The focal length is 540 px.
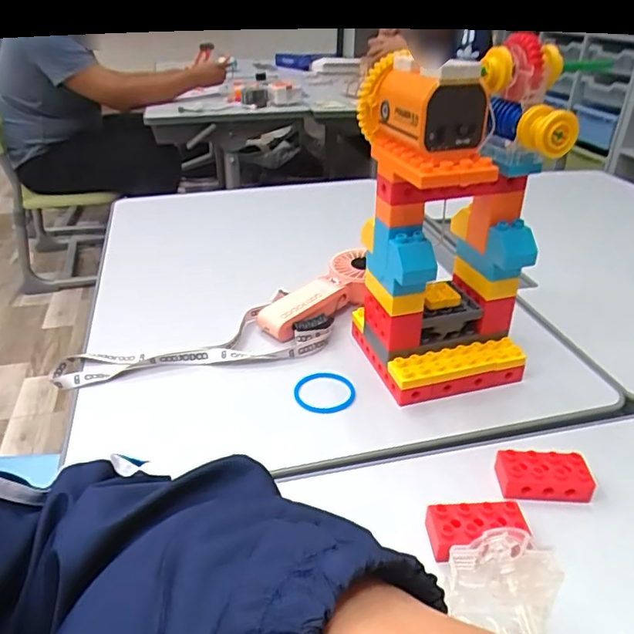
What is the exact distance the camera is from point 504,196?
0.46 metres

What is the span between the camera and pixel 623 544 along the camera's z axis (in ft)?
1.23

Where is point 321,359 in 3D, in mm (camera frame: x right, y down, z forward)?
(4, 43, 547)

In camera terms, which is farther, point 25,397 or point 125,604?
point 25,397

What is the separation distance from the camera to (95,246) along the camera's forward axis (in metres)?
2.32

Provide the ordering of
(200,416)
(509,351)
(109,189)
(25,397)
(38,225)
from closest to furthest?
(509,351)
(200,416)
(25,397)
(109,189)
(38,225)

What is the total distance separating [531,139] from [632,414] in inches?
10.15

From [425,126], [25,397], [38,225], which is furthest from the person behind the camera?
[38,225]

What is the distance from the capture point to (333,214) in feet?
3.72

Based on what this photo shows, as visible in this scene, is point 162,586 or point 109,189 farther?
point 109,189

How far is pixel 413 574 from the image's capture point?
18.2 centimetres

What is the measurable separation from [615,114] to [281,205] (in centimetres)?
179.3

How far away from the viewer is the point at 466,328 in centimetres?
50.8

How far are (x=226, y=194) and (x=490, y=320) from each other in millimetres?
625

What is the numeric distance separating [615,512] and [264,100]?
134.3 centimetres

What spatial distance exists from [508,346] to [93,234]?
2.21 meters

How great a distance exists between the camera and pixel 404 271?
0.43m

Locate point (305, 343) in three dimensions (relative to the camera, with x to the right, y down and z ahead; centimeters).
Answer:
(-1.2, 2.7, 55.4)

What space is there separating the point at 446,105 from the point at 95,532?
1.098ft

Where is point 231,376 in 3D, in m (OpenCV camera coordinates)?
(-0.086, 0.059, 0.545)

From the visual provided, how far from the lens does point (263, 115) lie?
154.8 centimetres

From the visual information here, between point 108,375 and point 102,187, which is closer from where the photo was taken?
point 108,375

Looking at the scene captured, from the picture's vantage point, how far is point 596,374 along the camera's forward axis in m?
0.52
